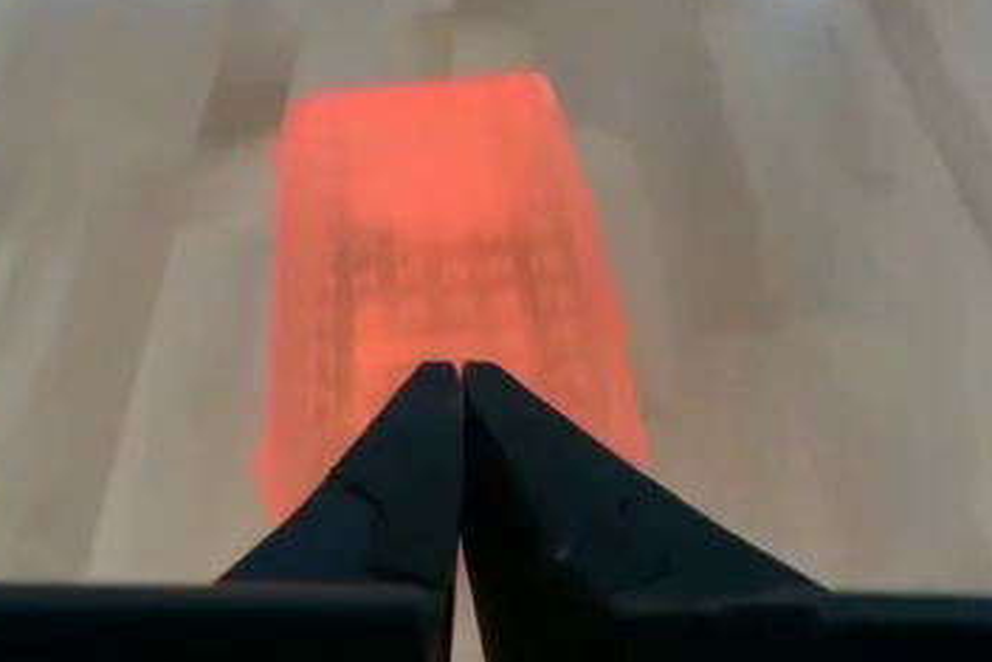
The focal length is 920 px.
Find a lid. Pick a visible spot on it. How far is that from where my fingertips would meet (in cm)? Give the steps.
Where the fingertips would meet: pixel (458, 414), depth ≈ 11.0 cm
Lid: pixel (438, 274), depth ≈ 41.5 cm
Ahead = object depth - fingertip depth = 41.5 - 11.0 = 30.5 cm
Right of the fingertips ≈ 1.9 cm
Down from the fingertips ≈ -1.0 cm
Total distance = √(ahead² + right² + down²) = √(30.5² + 1.9² + (-1.0)²) = 30.6 cm
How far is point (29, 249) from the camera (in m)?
0.467
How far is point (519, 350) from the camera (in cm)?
38.7
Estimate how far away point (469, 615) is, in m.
0.323
